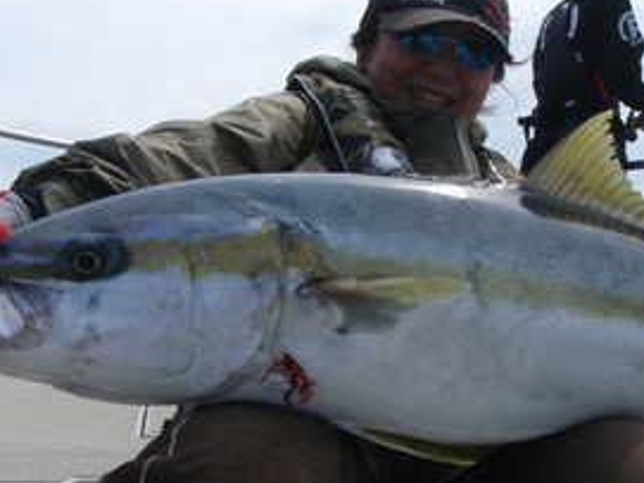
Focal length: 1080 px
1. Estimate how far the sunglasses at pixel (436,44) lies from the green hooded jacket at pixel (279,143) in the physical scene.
29.0cm
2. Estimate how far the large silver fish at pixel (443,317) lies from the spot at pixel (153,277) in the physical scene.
26.9cm
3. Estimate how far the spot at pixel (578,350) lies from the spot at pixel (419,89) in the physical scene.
54.6cm
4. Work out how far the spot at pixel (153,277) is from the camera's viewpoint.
98.0cm
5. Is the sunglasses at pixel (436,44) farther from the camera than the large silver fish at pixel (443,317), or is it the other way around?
the sunglasses
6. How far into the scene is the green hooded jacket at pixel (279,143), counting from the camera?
127.7cm
